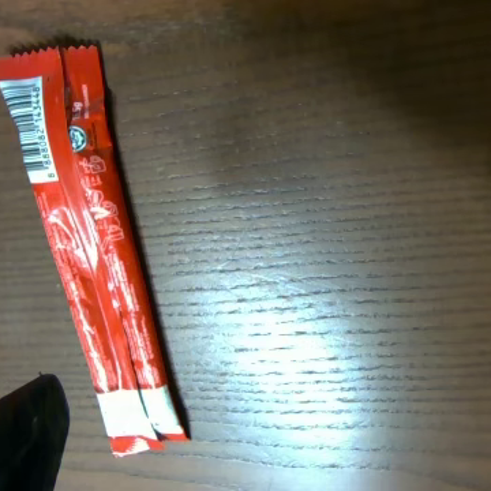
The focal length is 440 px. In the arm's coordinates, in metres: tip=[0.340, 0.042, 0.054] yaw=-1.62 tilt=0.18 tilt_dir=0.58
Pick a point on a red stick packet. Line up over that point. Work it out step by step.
Red stick packet: at (51, 79)
Spot straight below the gripper: (299, 290)
Error right in the image ≈ -0.078 m
Error up in the image ≈ 0.070 m
Image right, in the arm's axes = (cos(yaw), sin(yaw)) = (cos(-1.62), sin(-1.62)) = (-0.049, -0.999)
Image up, in the arm's axes = (-sin(yaw), cos(yaw)) = (0.999, -0.049)
Move = error right * image right + error up * image up = -0.078 * (-0.049, -0.999) + 0.070 * (0.999, -0.049) = (0.074, 0.074) m
Target = tip + move = (0.340, 0.042) + (0.074, 0.074) = (0.414, 0.116) m
Length of the move = sqrt(0.074^2 + 0.074^2) = 0.105 m
Lined up before moving (within 0.02 m)? 0.105 >= 0.02, so no
